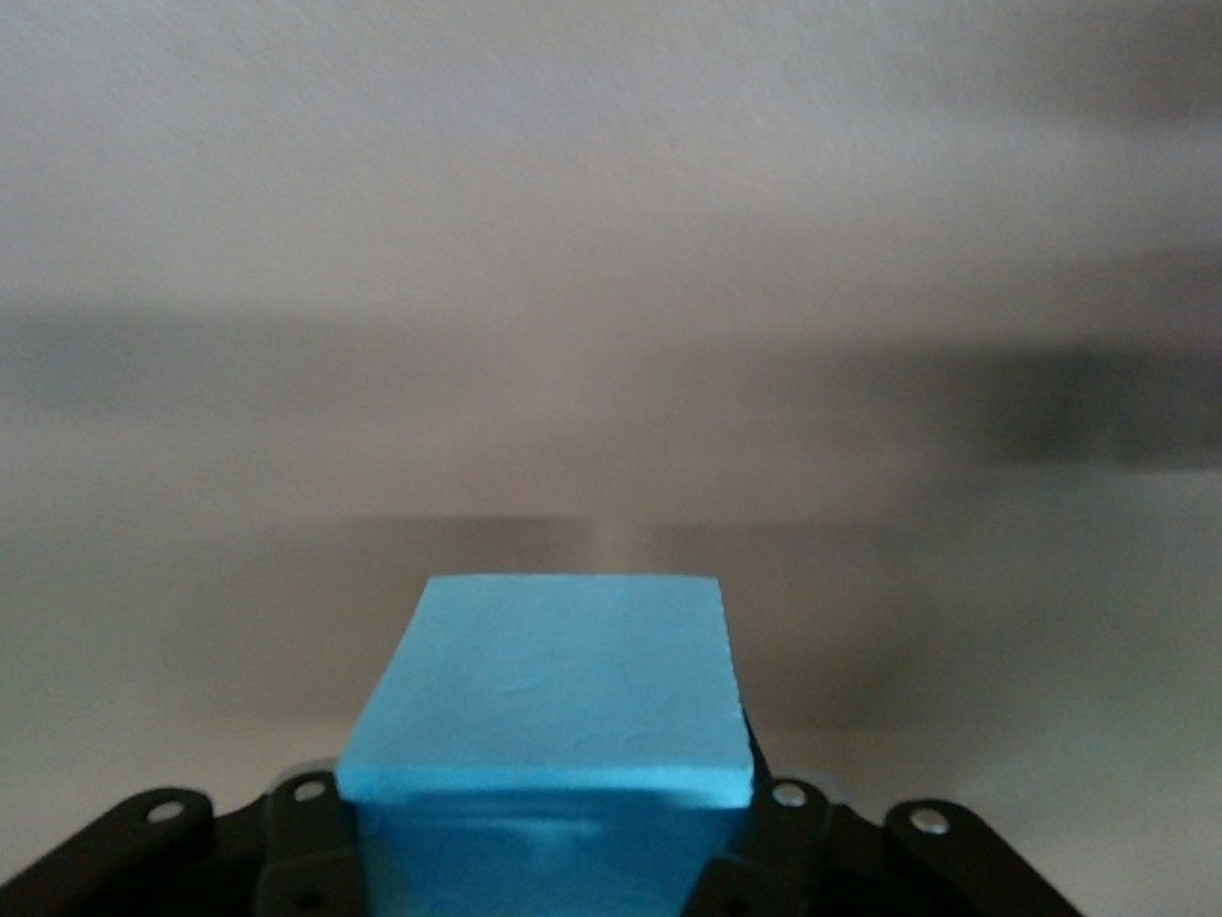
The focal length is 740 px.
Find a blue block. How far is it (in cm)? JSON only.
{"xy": [545, 759], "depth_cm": 10.6}
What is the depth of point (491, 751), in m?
0.107
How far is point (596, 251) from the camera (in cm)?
19.9
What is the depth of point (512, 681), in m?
0.122
